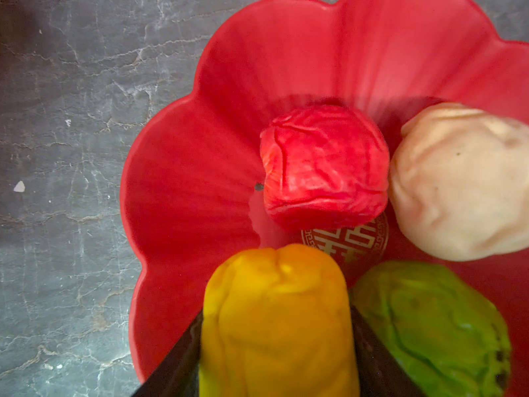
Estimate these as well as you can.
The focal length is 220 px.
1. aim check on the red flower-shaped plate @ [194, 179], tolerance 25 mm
No.
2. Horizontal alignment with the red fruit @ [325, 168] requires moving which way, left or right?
Easy: right.
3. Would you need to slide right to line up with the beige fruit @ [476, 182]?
Yes.
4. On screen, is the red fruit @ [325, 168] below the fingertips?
No.
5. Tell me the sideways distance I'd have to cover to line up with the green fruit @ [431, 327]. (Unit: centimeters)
Something like 6.5 cm to the right.
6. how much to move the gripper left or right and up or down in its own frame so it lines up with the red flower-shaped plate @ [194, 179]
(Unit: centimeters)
Move the gripper 4.7 cm to the left and 3.4 cm up.
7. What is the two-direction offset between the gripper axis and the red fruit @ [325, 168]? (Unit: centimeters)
The in-plane displacement from the gripper axis to the red fruit @ [325, 168] amounts to 2.3 cm to the right and 5.3 cm up.
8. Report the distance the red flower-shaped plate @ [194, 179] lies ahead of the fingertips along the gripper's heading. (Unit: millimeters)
That'd be 62 mm.
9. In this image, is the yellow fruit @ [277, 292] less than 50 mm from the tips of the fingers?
Yes.
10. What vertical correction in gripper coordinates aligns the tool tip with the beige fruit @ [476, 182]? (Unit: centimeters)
The up/down offset of the beige fruit @ [476, 182] from the tool axis, in the gripper frame, is 5.0 cm up.
